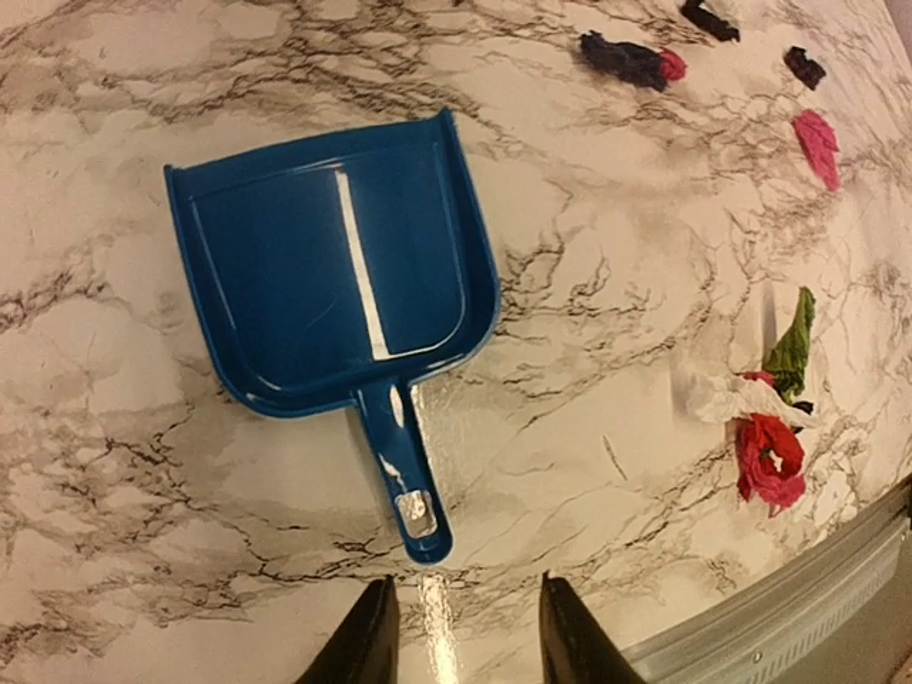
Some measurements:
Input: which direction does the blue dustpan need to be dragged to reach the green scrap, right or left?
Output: right
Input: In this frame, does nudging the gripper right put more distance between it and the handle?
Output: yes
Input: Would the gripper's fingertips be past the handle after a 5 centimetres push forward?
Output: no
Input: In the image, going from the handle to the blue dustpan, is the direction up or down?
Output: up
